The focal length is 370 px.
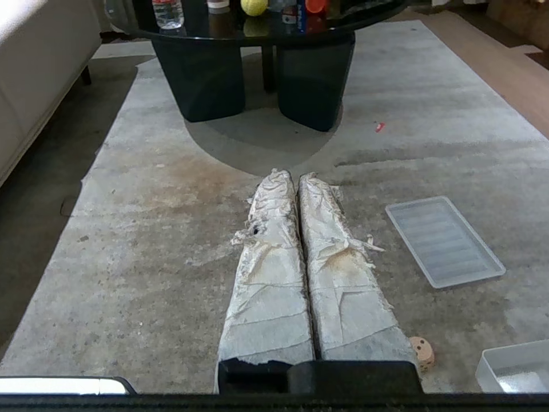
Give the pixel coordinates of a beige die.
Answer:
(422,353)

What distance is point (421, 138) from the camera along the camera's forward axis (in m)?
1.260

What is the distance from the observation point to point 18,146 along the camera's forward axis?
102.0 cm

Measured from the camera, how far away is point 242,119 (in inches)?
54.77

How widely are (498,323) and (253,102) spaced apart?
1.118 meters

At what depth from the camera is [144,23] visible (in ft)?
3.062

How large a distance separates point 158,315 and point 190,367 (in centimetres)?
15.0

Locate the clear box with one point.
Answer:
(530, 347)

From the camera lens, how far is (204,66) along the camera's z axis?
1.229 meters

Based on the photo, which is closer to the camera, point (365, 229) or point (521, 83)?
point (365, 229)

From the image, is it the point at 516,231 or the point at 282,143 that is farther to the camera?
the point at 282,143

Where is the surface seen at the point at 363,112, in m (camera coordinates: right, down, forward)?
(0.335, -0.354, 1.399)

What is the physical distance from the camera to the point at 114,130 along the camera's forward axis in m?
1.375

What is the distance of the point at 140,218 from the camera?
3.389 ft

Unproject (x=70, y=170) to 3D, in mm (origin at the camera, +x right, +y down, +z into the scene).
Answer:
(-689, -121, 1212)

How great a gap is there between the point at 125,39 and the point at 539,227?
2160 mm

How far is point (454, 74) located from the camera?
1.607m

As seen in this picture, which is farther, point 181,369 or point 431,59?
point 431,59

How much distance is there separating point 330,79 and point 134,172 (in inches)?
27.40
